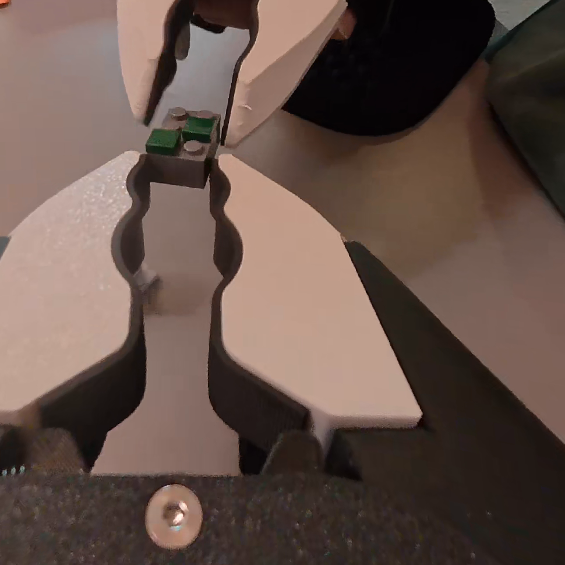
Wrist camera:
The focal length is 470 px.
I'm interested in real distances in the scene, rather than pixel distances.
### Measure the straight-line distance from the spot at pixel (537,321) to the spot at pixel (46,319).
approximately 216 millimeters

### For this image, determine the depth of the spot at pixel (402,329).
approximately 84 millimeters

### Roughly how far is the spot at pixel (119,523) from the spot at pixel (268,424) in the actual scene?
approximately 28 millimeters

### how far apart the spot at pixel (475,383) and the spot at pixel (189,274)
approximately 170 millimeters

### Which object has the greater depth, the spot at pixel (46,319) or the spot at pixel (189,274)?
the spot at pixel (189,274)

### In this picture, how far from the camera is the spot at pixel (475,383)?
approximately 79 millimeters

